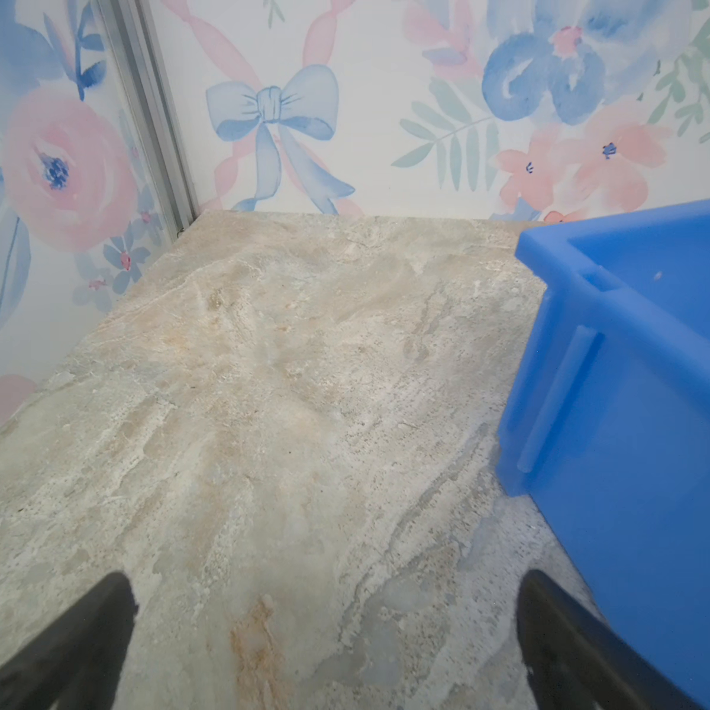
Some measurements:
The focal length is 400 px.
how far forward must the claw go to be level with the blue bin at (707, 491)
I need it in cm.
1.8

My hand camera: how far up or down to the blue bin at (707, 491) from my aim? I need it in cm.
1.1 up

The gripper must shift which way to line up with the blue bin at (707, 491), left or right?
right

